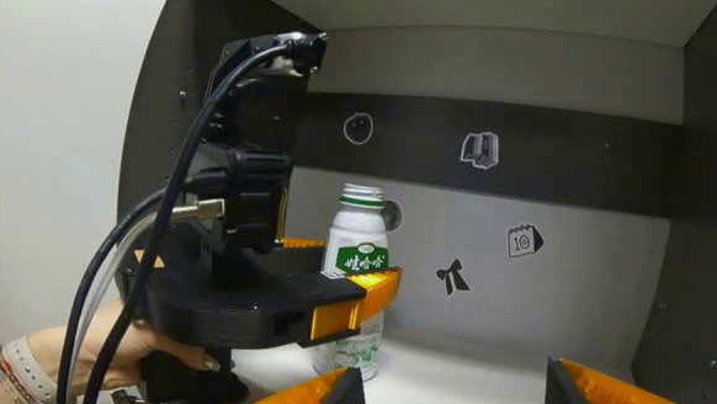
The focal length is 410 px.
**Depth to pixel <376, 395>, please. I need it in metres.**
0.306 meters

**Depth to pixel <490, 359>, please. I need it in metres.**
0.391 meters

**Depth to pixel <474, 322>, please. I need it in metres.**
0.424 meters

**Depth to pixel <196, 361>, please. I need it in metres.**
0.226 meters

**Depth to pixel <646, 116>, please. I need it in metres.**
0.322 meters

